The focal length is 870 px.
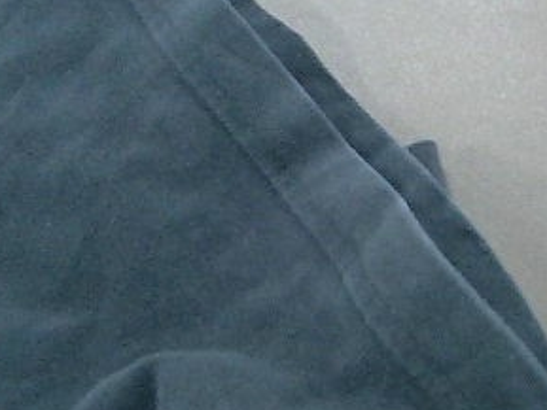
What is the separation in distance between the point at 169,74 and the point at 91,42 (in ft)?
0.099

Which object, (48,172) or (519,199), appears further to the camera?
(48,172)

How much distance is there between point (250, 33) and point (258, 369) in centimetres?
9.1

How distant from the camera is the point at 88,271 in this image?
0.227 meters

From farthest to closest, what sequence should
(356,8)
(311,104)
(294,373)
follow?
1. (356,8)
2. (311,104)
3. (294,373)

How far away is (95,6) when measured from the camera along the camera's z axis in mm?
262

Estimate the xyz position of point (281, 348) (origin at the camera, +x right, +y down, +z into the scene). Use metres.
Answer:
(0.002, 0.034, 0.203)

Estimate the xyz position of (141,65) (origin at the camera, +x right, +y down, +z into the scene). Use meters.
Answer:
(-0.037, -0.040, 0.249)

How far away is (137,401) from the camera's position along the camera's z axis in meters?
0.206

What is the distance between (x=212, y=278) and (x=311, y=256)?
0.026 metres

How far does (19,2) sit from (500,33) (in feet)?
0.472

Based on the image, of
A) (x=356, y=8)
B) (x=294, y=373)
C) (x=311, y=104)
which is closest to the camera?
(x=294, y=373)

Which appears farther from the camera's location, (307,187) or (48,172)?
(48,172)

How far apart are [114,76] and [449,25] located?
0.094m

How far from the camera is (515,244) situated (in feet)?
0.692

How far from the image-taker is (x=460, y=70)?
0.230 m

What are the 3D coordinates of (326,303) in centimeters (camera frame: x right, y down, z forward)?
(1.2, 2.3, 20.3)

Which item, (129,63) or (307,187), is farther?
(129,63)

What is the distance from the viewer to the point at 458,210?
0.201 m

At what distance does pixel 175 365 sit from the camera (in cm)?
20.8

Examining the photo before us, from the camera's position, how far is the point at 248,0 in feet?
0.829

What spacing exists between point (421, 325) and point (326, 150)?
0.054 m

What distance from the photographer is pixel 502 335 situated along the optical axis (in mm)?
178
